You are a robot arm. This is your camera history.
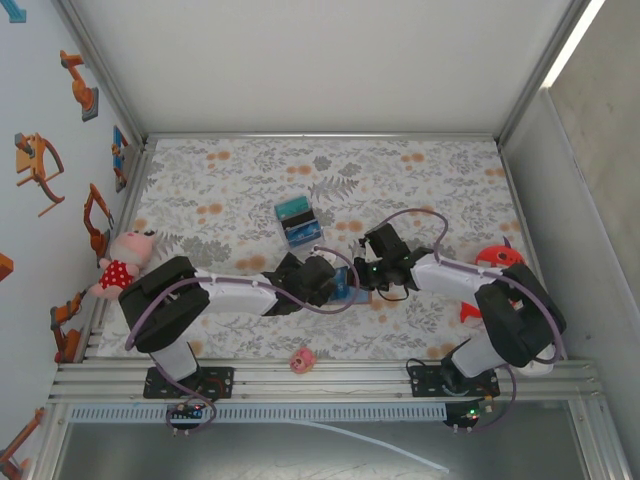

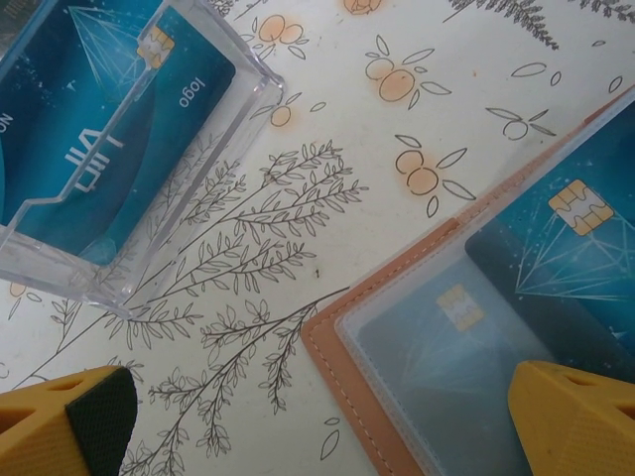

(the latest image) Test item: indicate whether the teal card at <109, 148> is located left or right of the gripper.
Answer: The answer is left.
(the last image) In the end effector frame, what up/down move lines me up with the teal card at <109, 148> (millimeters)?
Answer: 43 millimetres up.
